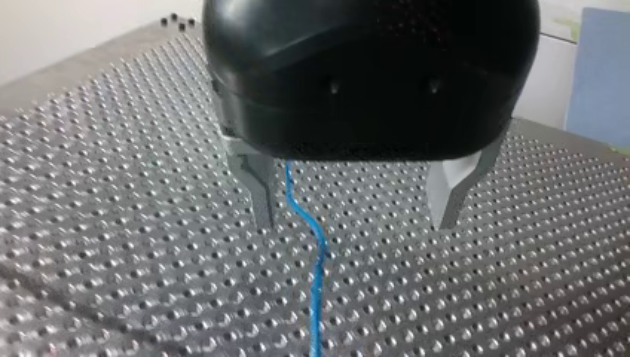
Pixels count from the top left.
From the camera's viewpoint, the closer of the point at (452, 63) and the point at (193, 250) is the point at (452, 63).
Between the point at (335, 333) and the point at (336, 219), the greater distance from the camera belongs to the point at (336, 219).
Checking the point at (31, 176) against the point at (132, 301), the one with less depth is the point at (132, 301).
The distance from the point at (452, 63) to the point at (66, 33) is 154.3 centimetres.
